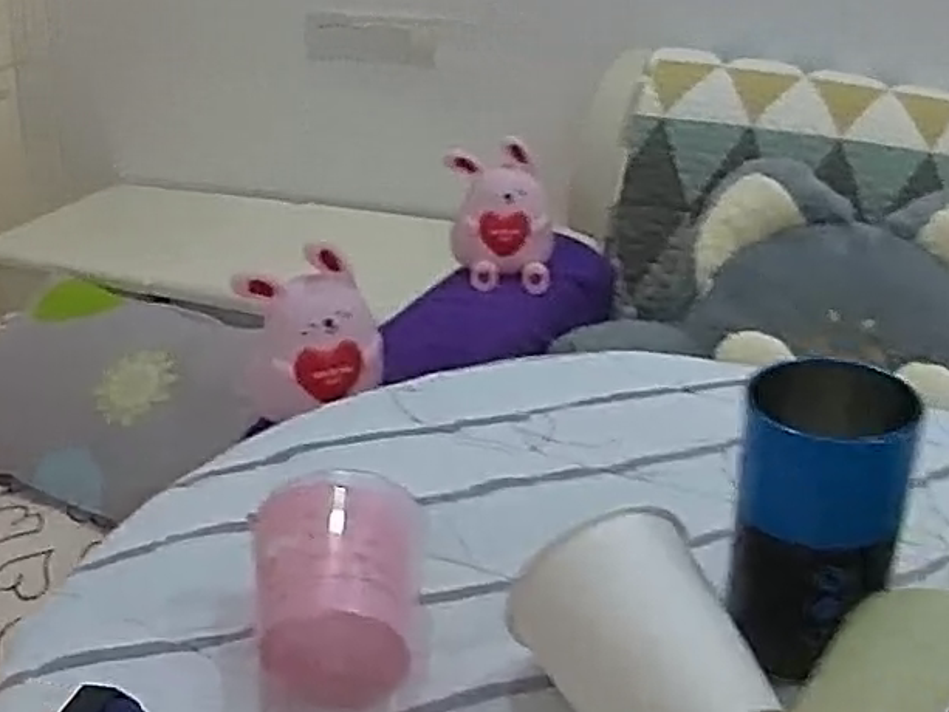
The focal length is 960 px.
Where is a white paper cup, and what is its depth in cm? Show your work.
Location: (641, 674)
Endpoints: (573, 710), (725, 614)
Apparent size = √((725 - 573)² + (710 - 614)²) = 180 px
Physical size ≈ 5.8 cm
Distance = focal length × physical size / apparent size = 960 × 5.8 / 180 = 30.9 cm
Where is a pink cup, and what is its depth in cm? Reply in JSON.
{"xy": [335, 584], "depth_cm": 31.3}
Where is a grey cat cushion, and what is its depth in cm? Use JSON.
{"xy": [850, 313], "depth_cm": 94.6}
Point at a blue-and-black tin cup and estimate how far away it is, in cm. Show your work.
Location: (822, 519)
Endpoints: (734, 514), (901, 531)
Apparent size = √((901 - 734)² + (531 - 514)²) = 168 px
Physical size ≈ 5.9 cm
Distance = focal length × physical size / apparent size = 960 × 5.9 / 168 = 33.7 cm
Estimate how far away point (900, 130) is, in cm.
105.3
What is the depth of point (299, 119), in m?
1.551
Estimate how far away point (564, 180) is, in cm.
125.6
